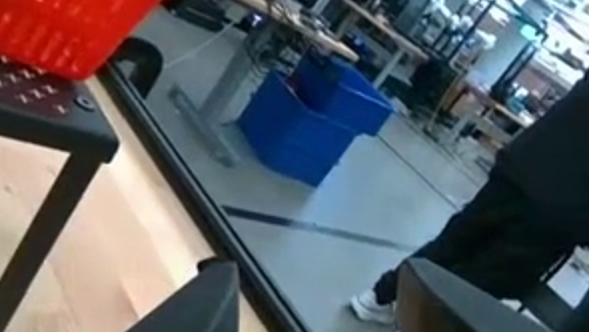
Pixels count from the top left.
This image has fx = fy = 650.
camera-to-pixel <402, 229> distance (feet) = 12.9
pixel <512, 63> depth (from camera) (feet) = 16.8
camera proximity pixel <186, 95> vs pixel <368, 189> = pixel <186, 95>
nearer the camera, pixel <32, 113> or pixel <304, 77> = pixel <32, 113>
